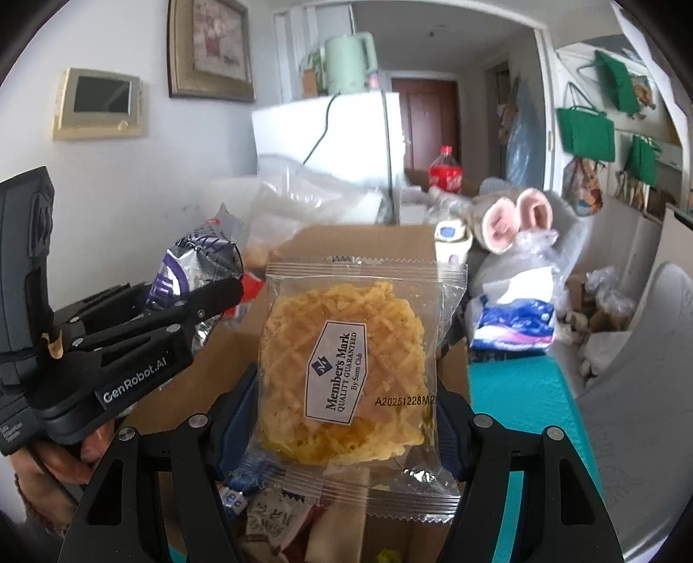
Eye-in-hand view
the depth at the cola bottle? Write "None" for anything that's not in the picture.
=> 60 centimetres
At which pixel can you see the teal bench, and how far away, in cm? Write "None" for anything that's not in the picture.
=> (520, 412), 25 centimetres
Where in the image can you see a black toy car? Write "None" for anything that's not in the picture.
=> None
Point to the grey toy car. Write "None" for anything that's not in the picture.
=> None
